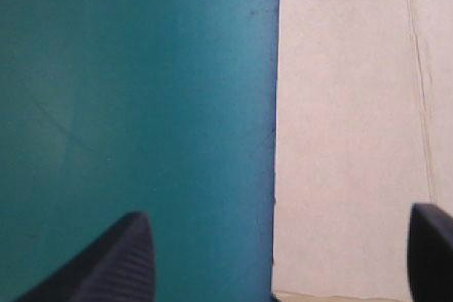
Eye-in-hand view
Do we move right or left to line up with the box at x=413, y=96? Tell me briefly. Answer: Right, judging by the image.
